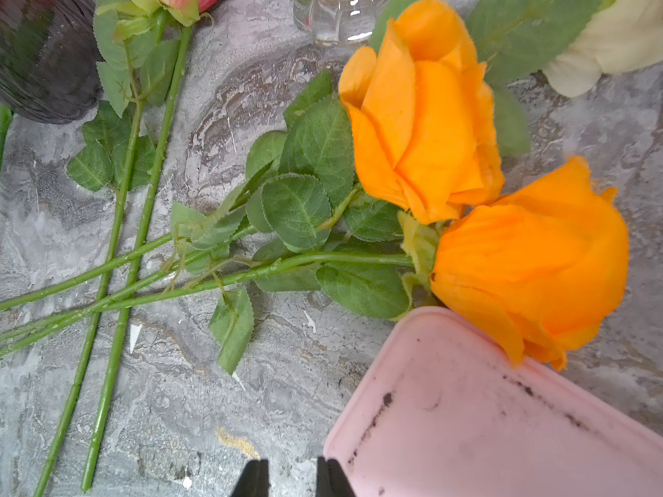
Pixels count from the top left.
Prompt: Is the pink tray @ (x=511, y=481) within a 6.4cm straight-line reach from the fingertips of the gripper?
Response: Nope

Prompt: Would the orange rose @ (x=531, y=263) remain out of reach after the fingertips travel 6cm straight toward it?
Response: Yep

